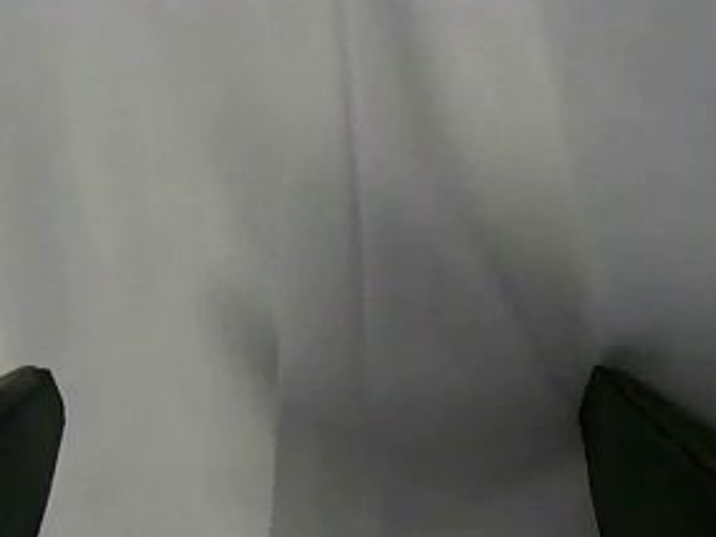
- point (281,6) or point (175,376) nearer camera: point (281,6)
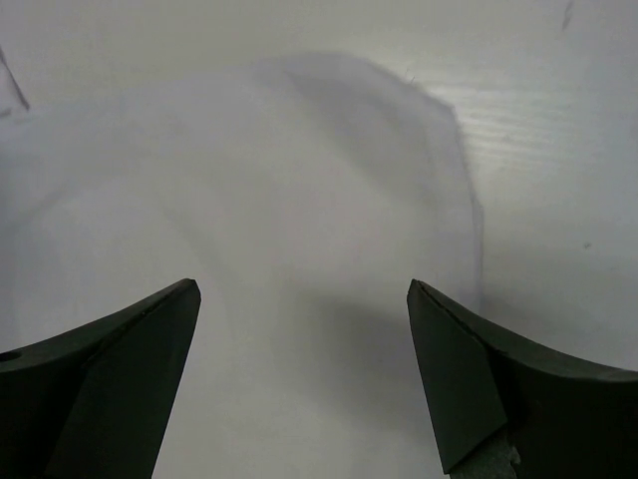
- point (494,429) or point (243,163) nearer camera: point (494,429)
